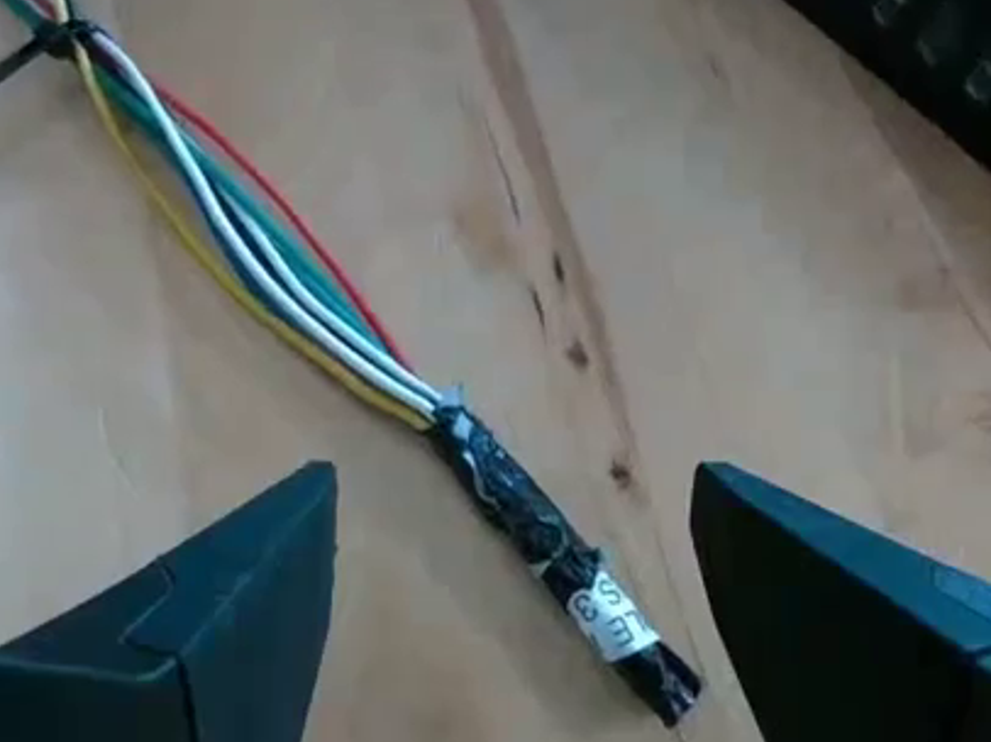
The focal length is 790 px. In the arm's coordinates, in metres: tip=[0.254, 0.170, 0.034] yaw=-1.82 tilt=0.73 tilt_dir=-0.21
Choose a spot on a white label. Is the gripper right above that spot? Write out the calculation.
White label: pixel (604, 613)
Where the gripper would land: (514, 546)
Error right in the picture: about 0.016 m
Error up in the picture: about -0.013 m
Picture right, in the arm's axes = (cos(yaw), sin(yaw)) = (cos(-1.82), sin(-1.82)) = (-0.247, -0.969)
Picture up, in the arm's axes = (-sin(yaw), cos(yaw)) = (0.969, -0.247)
Move = error right * picture right + error up * picture up = 0.016 * (-0.247, -0.969) + (-0.013) * (0.969, -0.247) = (-0.017, -0.012) m
Target = tip + move = (0.254, 0.170) + (-0.017, -0.012) = (0.237, 0.158) m
Distance to move = sqrt((-0.017)^2 + (-0.012)^2) = 0.021 m
Lined up (within 0.02 m)? 0.021 >= 0.02, so no
